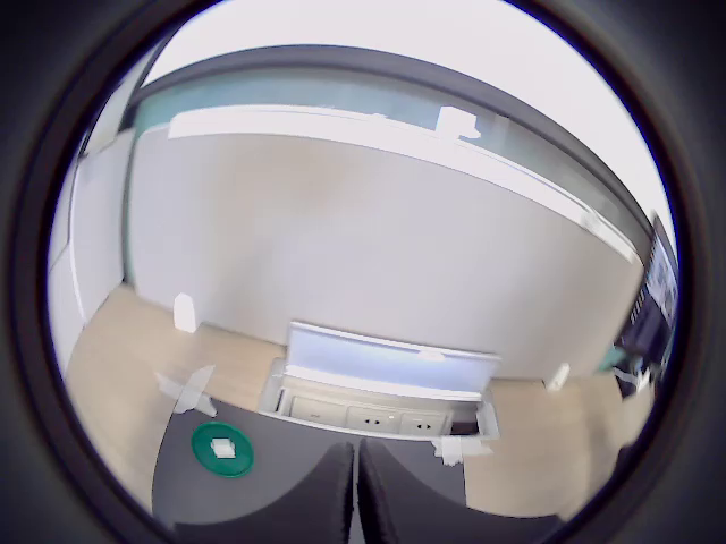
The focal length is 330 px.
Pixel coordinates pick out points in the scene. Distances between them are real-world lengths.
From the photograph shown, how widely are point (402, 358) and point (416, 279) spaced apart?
4.71 inches

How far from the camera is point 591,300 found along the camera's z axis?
385 mm

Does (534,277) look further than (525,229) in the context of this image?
Yes

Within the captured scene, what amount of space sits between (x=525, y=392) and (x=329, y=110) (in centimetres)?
53.3

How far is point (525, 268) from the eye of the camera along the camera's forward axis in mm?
366

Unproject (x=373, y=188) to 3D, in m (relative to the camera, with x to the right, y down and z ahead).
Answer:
(0.008, -0.097, 0.329)

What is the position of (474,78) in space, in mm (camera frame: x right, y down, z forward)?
(116, -216, 244)

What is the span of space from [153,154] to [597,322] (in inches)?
30.77

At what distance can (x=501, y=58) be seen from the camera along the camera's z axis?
216 millimetres

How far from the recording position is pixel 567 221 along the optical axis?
32.4 centimetres

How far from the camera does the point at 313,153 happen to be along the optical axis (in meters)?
0.311

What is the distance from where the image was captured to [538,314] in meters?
0.402

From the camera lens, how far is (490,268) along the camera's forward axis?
369 mm

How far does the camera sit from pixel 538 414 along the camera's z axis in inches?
16.66

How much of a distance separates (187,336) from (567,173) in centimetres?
60.9

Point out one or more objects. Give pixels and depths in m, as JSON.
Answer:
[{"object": "small green disc", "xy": [221, 449], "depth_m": 0.274}]

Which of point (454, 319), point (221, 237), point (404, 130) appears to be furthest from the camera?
point (454, 319)

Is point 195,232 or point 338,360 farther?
point 338,360
